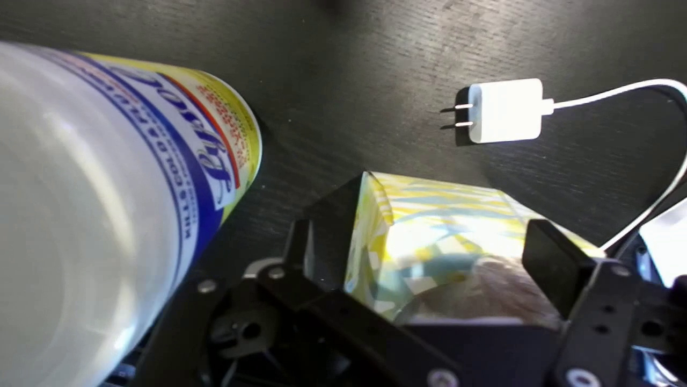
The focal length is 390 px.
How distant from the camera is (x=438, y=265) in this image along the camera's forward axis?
0.181 m

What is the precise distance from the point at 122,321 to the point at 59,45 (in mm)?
254

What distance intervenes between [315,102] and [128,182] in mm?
205

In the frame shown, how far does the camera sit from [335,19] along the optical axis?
0.910 ft

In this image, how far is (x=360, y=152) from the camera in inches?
11.89

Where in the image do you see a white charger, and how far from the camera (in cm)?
[508,110], 27.9 cm

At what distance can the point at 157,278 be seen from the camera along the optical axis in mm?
111

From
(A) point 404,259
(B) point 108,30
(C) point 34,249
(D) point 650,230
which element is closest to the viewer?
(C) point 34,249

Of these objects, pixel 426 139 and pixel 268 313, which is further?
pixel 426 139

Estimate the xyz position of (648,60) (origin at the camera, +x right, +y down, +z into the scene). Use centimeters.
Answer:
(23.0, -10.1, 29.9)

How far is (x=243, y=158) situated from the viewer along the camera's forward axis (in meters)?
0.224

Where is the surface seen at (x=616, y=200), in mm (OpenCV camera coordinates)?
(224, 5, 326)

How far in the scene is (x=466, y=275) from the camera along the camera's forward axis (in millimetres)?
177

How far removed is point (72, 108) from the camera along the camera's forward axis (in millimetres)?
93

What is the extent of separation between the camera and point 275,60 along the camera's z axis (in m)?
0.281

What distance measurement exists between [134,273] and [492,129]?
0.251 metres

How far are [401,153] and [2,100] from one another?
0.819 feet

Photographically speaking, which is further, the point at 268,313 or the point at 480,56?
the point at 480,56
